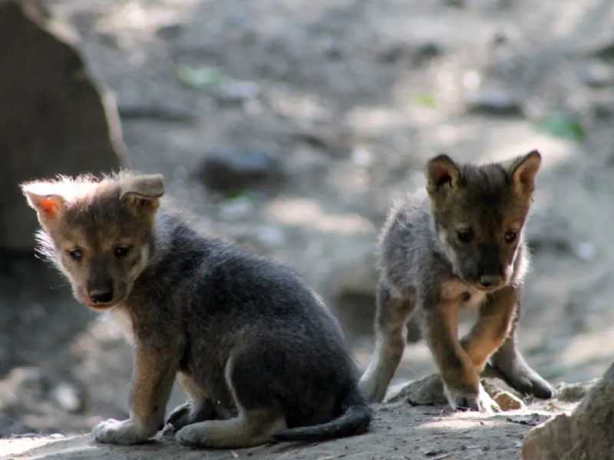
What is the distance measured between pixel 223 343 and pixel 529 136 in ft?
36.1

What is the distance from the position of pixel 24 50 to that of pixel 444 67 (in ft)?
26.6

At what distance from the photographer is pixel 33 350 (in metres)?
13.0

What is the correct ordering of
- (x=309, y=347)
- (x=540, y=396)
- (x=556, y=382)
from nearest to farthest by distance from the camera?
(x=309, y=347), (x=540, y=396), (x=556, y=382)

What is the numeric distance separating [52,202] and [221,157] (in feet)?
30.7

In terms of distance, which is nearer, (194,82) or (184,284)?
(184,284)

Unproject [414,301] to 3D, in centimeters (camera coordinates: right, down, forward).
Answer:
(73, 49, 789)

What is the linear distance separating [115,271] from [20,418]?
5.32 meters

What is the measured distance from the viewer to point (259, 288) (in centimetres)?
674

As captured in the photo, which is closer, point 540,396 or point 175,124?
point 540,396

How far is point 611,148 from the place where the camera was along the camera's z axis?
55.4ft

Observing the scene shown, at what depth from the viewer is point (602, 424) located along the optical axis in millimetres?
5016

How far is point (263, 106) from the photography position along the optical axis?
1811 centimetres

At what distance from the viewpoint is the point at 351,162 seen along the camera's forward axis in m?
17.0

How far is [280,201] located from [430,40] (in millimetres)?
5511

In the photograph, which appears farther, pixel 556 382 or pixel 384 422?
pixel 556 382

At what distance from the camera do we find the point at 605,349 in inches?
461

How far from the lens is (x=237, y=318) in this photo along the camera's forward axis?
21.7 feet

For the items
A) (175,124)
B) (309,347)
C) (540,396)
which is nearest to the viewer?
(309,347)

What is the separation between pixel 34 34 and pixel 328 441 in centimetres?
859

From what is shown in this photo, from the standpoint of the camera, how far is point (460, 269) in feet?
23.1

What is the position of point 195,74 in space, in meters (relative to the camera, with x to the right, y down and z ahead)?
(-1.78, -2.47, 18.44)

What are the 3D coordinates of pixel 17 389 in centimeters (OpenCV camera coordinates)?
(-301, 166, 1203)
